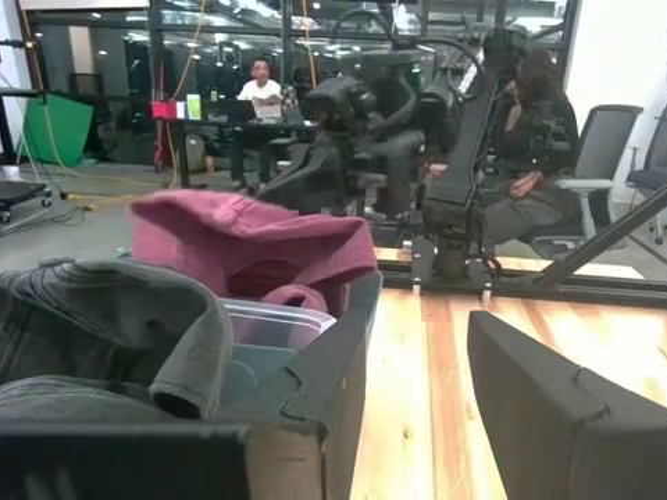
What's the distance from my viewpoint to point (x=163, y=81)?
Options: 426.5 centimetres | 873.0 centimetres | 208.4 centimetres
426.5 centimetres
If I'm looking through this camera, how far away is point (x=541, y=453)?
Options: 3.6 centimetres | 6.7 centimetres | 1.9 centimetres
6.7 centimetres
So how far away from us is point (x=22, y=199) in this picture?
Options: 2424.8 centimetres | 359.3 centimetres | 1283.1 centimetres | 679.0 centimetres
359.3 centimetres
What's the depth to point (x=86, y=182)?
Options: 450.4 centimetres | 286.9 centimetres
450.4 centimetres
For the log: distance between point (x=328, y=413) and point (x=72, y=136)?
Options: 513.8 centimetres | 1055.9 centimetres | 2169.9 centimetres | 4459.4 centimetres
513.8 centimetres
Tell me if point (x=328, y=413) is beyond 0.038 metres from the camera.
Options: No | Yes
Yes
